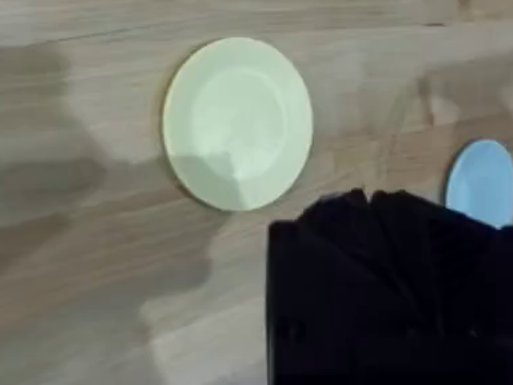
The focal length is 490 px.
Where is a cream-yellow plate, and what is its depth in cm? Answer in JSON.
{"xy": [238, 122], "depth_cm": 32.8}
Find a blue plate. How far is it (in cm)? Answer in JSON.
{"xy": [481, 191], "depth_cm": 48.2}
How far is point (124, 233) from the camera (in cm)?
29.2
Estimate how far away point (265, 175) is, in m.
0.341
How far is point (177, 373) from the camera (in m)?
0.315
